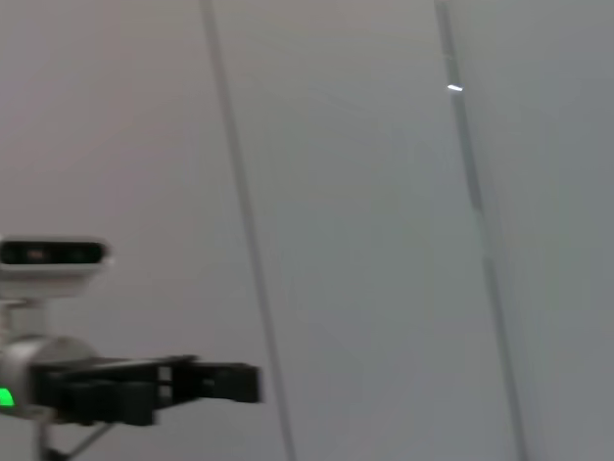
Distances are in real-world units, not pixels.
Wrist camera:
The distance from pixel (379, 403) to pixel (47, 96) is 58.3 cm.
Pixel (142, 45) and pixel (304, 15) differ in depth, and the closer of them is pixel (142, 45).
The distance from the camera to pixel (47, 96) is 64.1 cm.
Out of pixel (244, 170) and pixel (18, 166), closest to the camera is pixel (18, 166).
Pixel (338, 47) lies at roughly 81.8 cm from the camera.
Measured point to point, pixel (142, 45) and pixel (18, 166) are 19.4 cm apart.
The depth at pixel (379, 403) is 84.9 cm.
